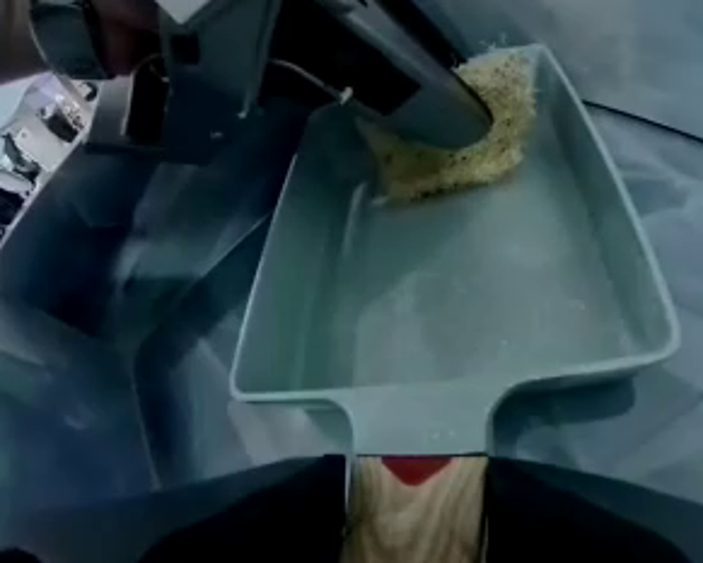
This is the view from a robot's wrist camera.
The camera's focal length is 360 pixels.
1. Using depth, how far is the spot at pixel (404,298) from the spot at pixel (595,68) (metres)?
about 0.17m
2. So how far away from us is the rectangular grey-green pan at pixel (457,288) in this picture (metres)?
about 0.16m
